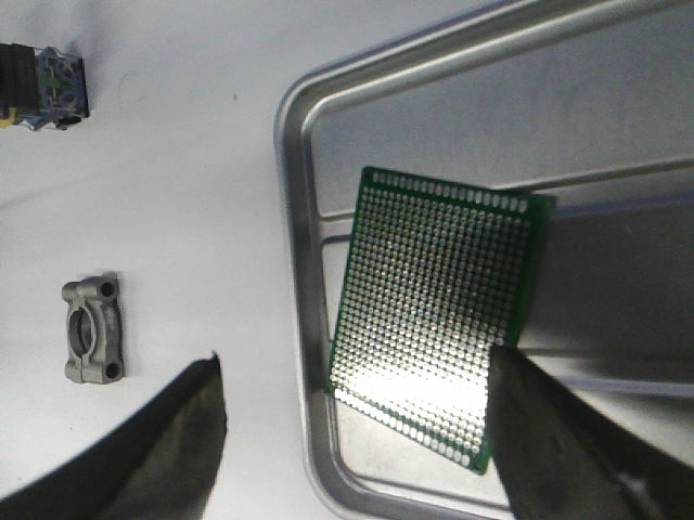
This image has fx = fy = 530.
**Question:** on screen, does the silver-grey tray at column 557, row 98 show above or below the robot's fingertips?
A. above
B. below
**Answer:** A

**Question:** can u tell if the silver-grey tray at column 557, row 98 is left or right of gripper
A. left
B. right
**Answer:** B

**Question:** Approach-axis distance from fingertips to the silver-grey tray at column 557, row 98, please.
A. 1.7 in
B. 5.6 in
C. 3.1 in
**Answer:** A

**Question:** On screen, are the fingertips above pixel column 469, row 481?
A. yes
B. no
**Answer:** A

